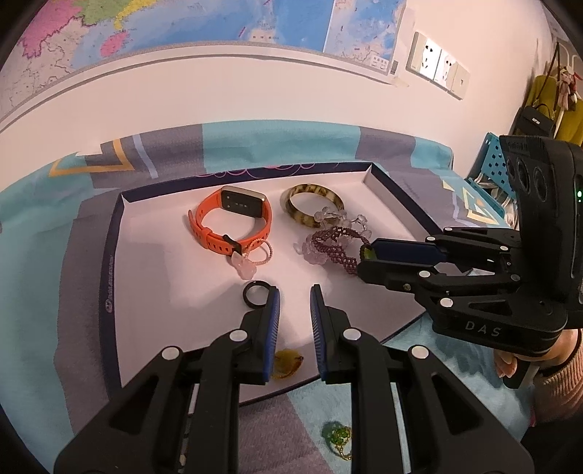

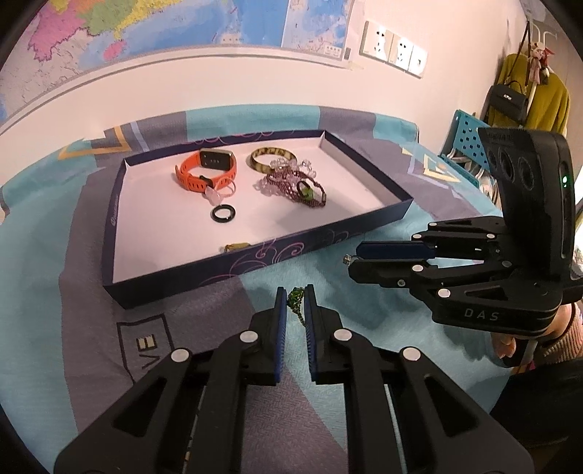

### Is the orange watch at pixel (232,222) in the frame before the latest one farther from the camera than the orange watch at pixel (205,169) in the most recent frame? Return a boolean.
False

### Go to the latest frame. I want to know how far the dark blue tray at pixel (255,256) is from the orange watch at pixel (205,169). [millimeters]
158

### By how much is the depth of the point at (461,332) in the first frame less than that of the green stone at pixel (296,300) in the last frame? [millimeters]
50

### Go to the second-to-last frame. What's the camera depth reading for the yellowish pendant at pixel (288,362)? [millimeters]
115

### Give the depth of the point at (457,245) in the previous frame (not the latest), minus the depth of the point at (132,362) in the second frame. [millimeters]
35

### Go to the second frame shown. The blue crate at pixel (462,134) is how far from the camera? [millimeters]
635

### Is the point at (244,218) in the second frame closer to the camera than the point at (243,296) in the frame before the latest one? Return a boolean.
False

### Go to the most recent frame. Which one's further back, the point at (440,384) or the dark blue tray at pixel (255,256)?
dark blue tray at pixel (255,256)

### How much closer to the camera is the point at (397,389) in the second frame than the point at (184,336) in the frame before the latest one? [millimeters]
62

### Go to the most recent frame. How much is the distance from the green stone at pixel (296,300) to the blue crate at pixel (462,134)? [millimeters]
951

